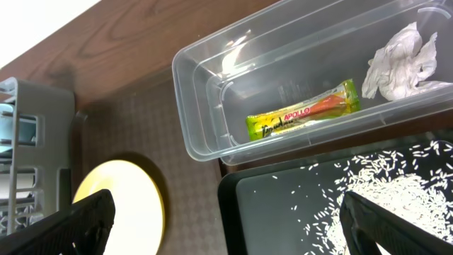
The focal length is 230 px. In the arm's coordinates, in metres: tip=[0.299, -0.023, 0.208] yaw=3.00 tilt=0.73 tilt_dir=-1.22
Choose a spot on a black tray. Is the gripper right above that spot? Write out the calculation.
Black tray: pixel (265, 231)
Spot straight below the gripper: (291, 185)
Offset right in the image: about -0.036 m
Offset up in the image: about -0.058 m
Image right, in the arm's axes = (cos(yaw), sin(yaw)) = (cos(3.00), sin(3.00)) = (-0.990, 0.141)
Image up, in the arm's axes = (-sin(yaw), cos(yaw)) = (-0.141, -0.990)
Move = offset right * image right + offset up * image up = -0.036 * (-0.990, 0.141) + (-0.058) * (-0.141, -0.990) = (0.044, 0.052) m
Target = tip + move = (0.299, -0.023) + (0.044, 0.052) = (0.343, 0.029) m
Distance to move = sqrt(0.044^2 + 0.052^2) = 0.068 m
Lined up (within 0.02 m)? 0.068 >= 0.02, so no
